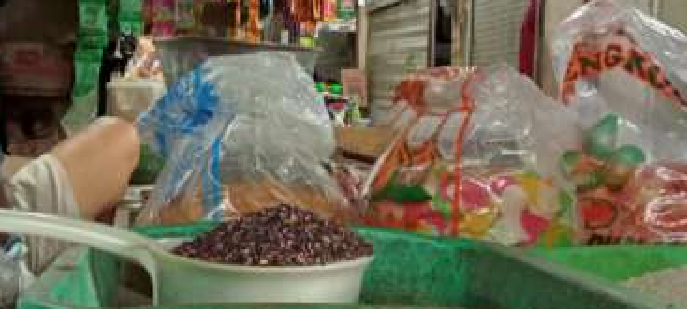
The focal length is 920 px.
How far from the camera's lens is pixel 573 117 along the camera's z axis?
52.4 inches

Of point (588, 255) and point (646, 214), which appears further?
point (646, 214)

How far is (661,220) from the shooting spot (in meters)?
1.17

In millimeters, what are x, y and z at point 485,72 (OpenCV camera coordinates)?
(213, -125, 1388)

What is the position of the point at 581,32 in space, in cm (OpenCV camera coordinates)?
(36, -18, 139)

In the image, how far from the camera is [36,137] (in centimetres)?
564

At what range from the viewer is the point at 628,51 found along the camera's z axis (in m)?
1.34

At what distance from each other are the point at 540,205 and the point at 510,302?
43 cm

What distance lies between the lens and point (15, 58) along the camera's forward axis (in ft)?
18.3

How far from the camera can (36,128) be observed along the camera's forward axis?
5.71 metres

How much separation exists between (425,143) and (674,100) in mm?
363

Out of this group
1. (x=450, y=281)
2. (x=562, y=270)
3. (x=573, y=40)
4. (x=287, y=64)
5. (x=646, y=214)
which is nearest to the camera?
(x=562, y=270)

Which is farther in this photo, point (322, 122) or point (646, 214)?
point (322, 122)

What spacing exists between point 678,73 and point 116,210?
1.50 metres

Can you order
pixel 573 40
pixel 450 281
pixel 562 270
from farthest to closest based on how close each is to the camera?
pixel 573 40 > pixel 450 281 > pixel 562 270

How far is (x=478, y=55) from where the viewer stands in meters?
4.29

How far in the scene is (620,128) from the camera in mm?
1297

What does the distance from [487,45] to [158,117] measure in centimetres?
272

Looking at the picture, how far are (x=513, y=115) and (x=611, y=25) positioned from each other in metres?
0.23

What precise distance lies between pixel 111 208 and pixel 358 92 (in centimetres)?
401

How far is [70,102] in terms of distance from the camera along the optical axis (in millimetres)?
5696

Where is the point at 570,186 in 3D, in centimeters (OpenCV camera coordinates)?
(30, 4, 125)

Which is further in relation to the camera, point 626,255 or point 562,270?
point 626,255
